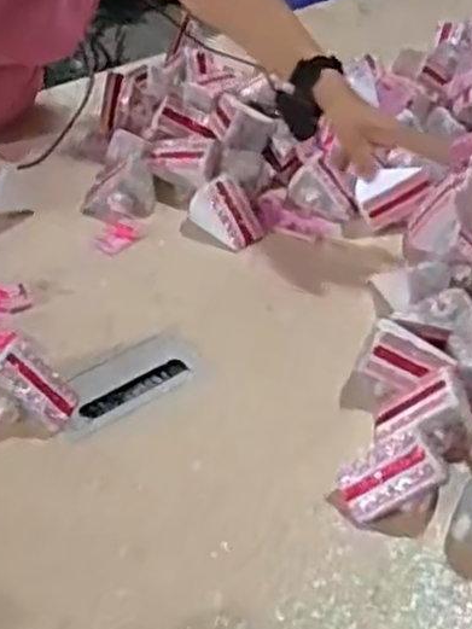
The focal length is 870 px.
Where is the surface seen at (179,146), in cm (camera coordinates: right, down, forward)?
(-7.2, -21.2, 108.6)

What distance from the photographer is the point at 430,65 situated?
4.173 feet

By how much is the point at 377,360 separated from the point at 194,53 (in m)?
0.603

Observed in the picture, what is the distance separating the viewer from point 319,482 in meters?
0.798

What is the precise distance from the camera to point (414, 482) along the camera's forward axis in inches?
29.31

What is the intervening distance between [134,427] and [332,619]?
0.258 meters

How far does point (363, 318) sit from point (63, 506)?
0.377 meters

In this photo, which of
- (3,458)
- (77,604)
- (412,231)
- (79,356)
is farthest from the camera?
(412,231)

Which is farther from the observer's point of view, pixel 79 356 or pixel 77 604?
pixel 79 356

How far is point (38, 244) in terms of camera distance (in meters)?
1.032

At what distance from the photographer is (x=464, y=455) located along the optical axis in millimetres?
813

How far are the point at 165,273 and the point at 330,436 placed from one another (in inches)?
11.36

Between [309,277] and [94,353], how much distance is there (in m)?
0.265

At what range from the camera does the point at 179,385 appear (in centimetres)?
88.9

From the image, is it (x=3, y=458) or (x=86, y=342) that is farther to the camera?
(x=86, y=342)

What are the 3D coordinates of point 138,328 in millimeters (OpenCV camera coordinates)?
(-105, 15, 944)

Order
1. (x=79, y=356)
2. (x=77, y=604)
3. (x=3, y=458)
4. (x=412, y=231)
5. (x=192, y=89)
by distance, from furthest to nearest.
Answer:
1. (x=192, y=89)
2. (x=412, y=231)
3. (x=79, y=356)
4. (x=3, y=458)
5. (x=77, y=604)

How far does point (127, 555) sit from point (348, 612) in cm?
18.5

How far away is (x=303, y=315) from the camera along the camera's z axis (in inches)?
37.91

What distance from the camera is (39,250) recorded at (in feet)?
3.370

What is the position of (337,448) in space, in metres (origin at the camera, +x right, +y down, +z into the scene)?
(0.094, 0.123, 0.824)

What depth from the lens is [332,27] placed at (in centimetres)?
142.2

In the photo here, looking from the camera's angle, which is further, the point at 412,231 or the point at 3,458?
the point at 412,231
